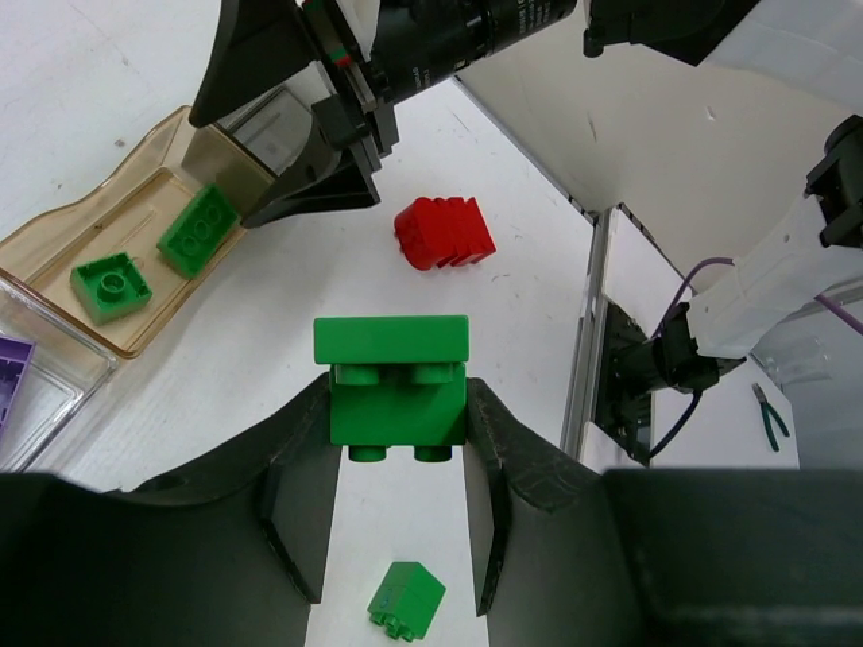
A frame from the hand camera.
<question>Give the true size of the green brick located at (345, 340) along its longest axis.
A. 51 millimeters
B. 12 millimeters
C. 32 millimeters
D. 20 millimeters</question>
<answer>C</answer>
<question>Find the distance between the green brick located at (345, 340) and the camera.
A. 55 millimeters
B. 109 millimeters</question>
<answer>B</answer>
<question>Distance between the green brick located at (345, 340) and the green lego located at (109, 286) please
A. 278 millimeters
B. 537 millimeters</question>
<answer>A</answer>
